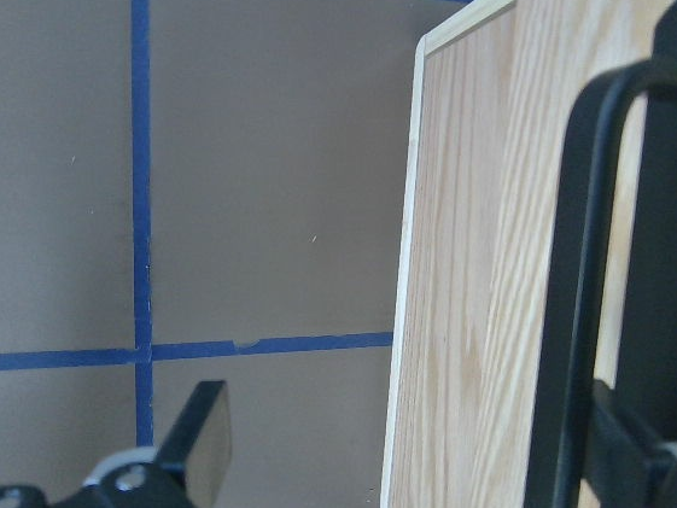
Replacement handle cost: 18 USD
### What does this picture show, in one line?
A close view of a wood-grain panel with a black handle, next to a grey-brown surface with blue tape lines.

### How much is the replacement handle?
18 USD

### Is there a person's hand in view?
No, there's no hand in view.

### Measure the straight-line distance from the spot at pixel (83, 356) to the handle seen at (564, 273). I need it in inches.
Approximately 12 in.

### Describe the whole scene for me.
A wrist or gripper camera looks at a grey-brown surface marked with crossing lines of blue tape. On the right is a light wood-grain panel with a pale edge and a black handle-like bar, seen close up. Dark gripper parts show at the bottom of the frame.

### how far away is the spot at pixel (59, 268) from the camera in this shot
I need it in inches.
Approximately 13 in.

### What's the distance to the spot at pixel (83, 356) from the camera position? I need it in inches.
Approximately 13 in.

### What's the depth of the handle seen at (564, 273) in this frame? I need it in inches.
Approximately 5 in.

